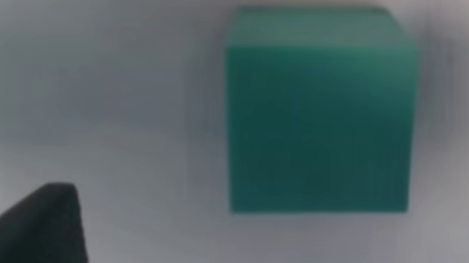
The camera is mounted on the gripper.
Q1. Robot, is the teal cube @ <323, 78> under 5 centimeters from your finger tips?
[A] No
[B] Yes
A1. B

